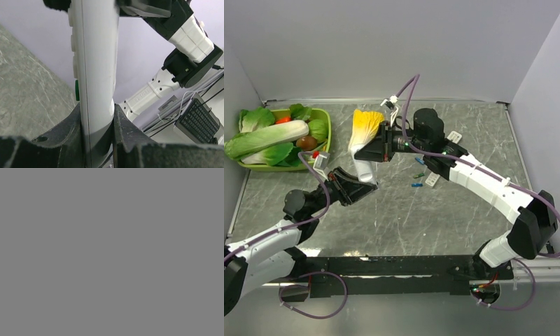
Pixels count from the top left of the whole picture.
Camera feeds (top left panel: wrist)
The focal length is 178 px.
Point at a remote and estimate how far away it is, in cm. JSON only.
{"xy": [93, 67], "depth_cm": 7.8}
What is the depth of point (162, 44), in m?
0.751
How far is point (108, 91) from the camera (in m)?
0.088
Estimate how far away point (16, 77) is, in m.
0.539
